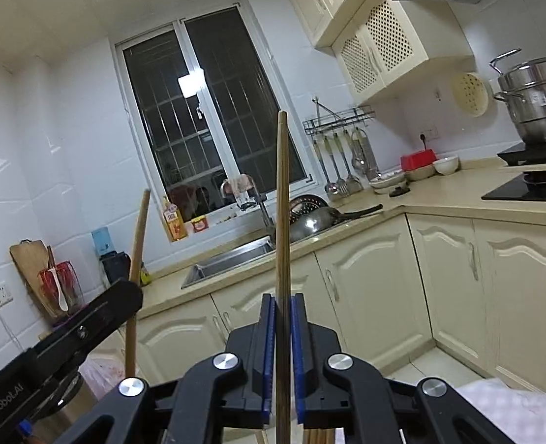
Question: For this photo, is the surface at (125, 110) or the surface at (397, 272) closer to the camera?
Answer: Of the surface at (397, 272) and the surface at (125, 110), the one nearer the lens is the surface at (397, 272).

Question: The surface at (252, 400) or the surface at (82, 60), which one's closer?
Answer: Comparing how far the surface at (82, 60) and the surface at (252, 400) are from the camera, the nearer is the surface at (252, 400).

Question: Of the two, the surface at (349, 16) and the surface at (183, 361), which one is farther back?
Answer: Ranking the surface at (349, 16) and the surface at (183, 361) by depth, the farther comes out as the surface at (349, 16).

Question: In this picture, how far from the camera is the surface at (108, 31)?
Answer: Looking through the camera, the surface at (108, 31) is about 149 cm away.

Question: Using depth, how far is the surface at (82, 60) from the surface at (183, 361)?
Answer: The surface at (82, 60) and the surface at (183, 361) are 183 cm apart.

